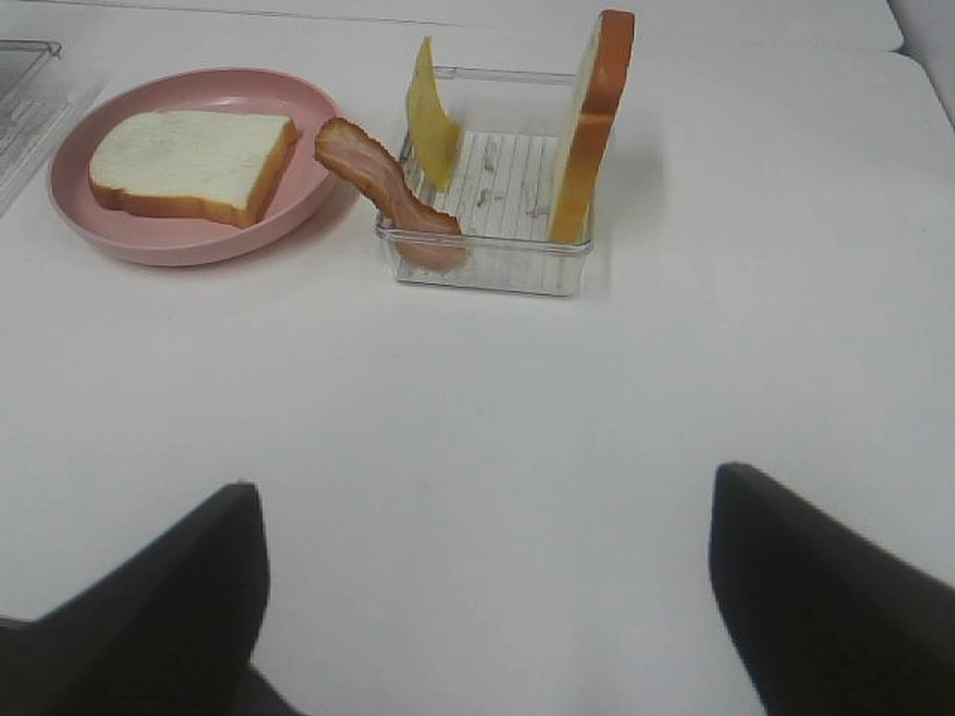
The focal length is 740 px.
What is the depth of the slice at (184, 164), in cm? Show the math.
Actual size: about 13.2 cm
Opposite edges: (93, 157), (280, 173)
Size in pixels = sqrt((280 - 93)^2 + (173 - 157)^2) = 188 px
Distance from the camera = focal length * actual size / size in pixels = 740 * 13.2 / 188 = 52.0 cm
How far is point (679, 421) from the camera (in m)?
0.42
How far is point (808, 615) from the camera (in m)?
0.09
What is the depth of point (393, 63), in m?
0.66
